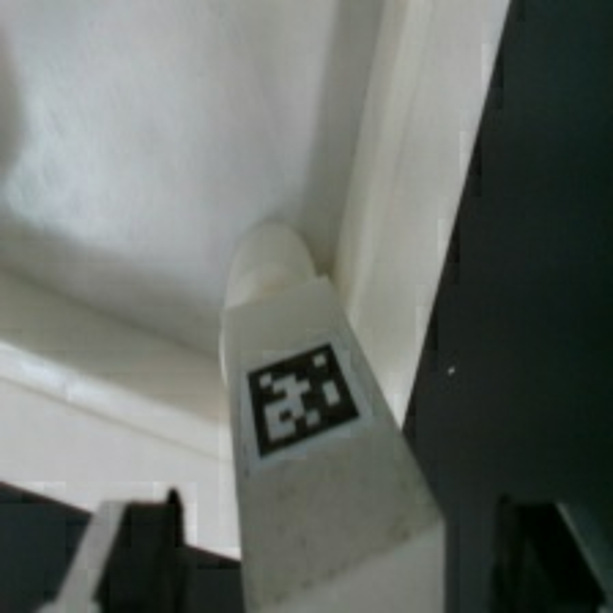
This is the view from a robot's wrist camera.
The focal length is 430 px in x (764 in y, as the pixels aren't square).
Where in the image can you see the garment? Not in view.
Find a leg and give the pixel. <307, 411>
